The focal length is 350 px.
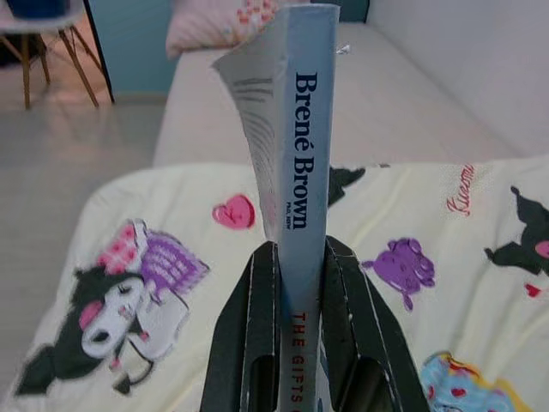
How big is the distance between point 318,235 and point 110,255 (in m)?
0.51

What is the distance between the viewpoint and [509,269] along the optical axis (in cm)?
51.8

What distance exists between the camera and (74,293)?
49.5 cm

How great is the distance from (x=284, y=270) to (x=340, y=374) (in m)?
0.03

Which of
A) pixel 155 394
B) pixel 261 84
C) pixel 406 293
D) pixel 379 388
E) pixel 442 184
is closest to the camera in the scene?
pixel 379 388

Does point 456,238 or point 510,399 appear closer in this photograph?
point 510,399

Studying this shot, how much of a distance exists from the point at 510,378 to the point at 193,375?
1.168ft

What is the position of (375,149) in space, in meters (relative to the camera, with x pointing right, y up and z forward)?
(0.230, 0.139, 0.839)

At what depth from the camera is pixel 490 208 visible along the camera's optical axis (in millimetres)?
615

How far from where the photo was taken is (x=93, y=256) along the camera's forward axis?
1.752 feet

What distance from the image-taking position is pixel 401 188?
25.36 inches

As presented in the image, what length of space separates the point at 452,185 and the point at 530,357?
12.68 inches

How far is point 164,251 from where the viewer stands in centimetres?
50.7

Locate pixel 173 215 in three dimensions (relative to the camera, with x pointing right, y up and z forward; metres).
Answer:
(-0.165, -0.012, 0.556)

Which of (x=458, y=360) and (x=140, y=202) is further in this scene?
(x=140, y=202)

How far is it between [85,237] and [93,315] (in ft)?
0.58

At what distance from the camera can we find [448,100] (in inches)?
42.22

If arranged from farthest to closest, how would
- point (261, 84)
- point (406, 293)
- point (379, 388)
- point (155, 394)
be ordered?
point (406, 293) → point (155, 394) → point (261, 84) → point (379, 388)

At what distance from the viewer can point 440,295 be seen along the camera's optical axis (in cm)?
47.8

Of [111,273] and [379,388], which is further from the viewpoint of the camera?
[111,273]

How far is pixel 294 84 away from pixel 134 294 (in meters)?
0.45

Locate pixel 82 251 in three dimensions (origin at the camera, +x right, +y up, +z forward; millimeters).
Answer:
(-308, -68, 554)

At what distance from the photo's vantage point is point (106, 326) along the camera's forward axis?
43.2cm
